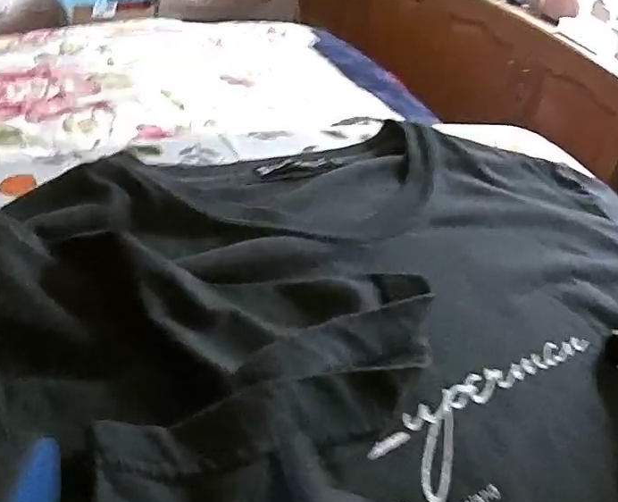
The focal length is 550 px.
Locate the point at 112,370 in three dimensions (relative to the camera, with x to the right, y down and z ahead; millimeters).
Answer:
(-64, 39, 171)

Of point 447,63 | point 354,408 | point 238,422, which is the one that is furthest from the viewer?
point 447,63

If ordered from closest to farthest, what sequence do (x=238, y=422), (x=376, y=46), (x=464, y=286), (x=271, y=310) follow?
(x=238, y=422), (x=271, y=310), (x=464, y=286), (x=376, y=46)

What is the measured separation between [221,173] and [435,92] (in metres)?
1.583

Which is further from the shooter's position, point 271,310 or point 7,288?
point 271,310

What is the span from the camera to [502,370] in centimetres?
23.3

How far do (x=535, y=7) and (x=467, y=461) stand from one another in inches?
70.98

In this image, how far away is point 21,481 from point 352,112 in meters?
1.053

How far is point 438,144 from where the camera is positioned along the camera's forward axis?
0.379 m

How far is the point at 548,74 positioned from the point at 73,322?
152.8 centimetres

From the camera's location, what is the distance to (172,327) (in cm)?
18.4

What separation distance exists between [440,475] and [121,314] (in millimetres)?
127

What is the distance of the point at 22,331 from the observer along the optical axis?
0.542ft

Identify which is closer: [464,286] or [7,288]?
[7,288]

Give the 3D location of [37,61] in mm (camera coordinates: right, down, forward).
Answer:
(-535, -411, 1002)

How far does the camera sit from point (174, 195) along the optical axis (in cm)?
25.1

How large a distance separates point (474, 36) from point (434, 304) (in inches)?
60.58

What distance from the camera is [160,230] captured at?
0.239 meters

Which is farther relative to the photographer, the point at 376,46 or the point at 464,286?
the point at 376,46

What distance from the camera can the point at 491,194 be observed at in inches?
14.07

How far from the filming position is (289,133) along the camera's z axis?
0.360 metres

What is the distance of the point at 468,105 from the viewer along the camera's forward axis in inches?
64.54

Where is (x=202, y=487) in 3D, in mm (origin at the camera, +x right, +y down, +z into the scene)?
(-29, 67, 146)
